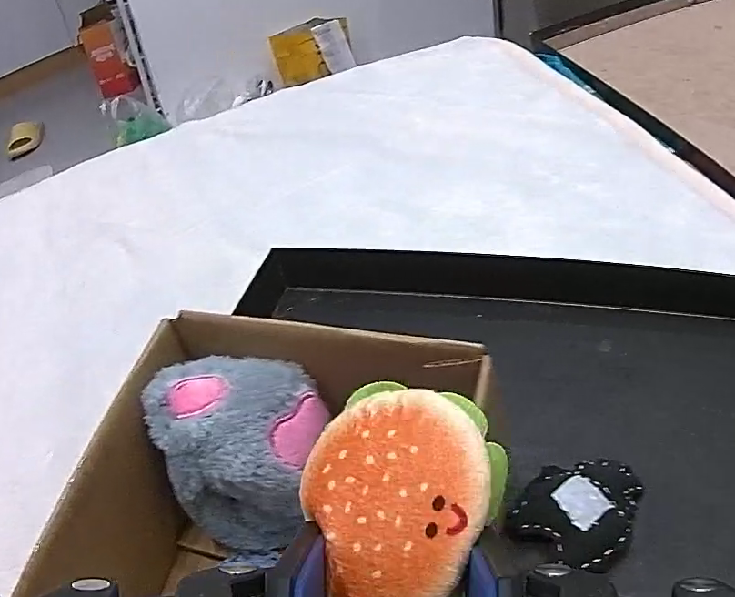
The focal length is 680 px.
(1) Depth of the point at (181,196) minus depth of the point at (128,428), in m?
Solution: 0.334m
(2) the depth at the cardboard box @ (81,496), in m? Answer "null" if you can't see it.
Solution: 0.250m
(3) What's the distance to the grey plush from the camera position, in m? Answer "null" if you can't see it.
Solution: 0.264m
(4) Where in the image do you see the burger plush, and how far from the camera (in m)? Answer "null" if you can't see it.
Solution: (399,510), 0.128m
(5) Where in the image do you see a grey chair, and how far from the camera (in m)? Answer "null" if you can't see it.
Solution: null
